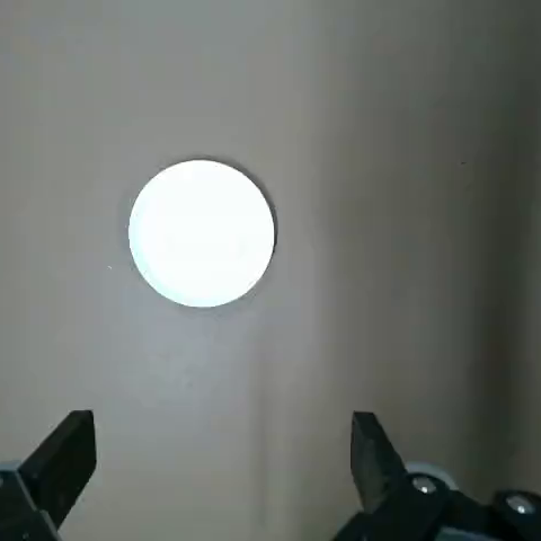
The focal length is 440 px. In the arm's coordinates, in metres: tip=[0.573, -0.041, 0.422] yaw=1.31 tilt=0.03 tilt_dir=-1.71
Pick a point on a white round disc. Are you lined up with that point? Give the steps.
White round disc: at (200, 220)
Where the gripper would land: (256, 274)
Gap right in the image ≈ -0.073 m
Gap up in the image ≈ 0.069 m
Image right, in the arm's axes = (cos(yaw), sin(yaw)) = (cos(1.31), sin(1.31)) = (0.258, 0.966)
Image up, in the arm's axes = (-sin(yaw), cos(yaw)) = (-0.966, 0.258)
Move = gap right × image right + gap up × image up = -0.073 × (0.258, 0.966) + 0.069 × (-0.966, 0.258) = (-0.085, -0.053) m
Target = tip + move = (0.573, -0.041) + (-0.085, -0.053) = (0.488, -0.094) m
Distance to move = √((-0.085)² + (-0.053)²) = 0.100 m
Lined up (within 0.02 m)? 0.100 ≥ 0.02, so no
